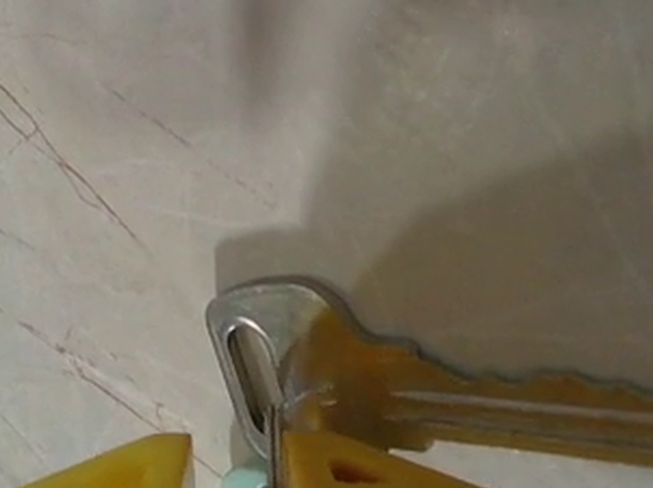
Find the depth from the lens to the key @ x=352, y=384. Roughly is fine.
91 mm
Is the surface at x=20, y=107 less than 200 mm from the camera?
yes
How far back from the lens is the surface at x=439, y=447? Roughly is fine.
91 mm
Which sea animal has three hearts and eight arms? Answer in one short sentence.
An octopus has three hearts and eight arms.
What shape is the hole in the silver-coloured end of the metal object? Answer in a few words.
A long, narrow oval
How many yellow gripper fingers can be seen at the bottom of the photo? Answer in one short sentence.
Two yellow gripper fingers can be seen.
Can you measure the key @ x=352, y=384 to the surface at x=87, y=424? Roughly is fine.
55 mm
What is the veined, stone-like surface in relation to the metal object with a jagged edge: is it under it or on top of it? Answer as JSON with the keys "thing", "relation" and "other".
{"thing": "veined stone-like surface", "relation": "under", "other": "metal object with a jagged edge"}
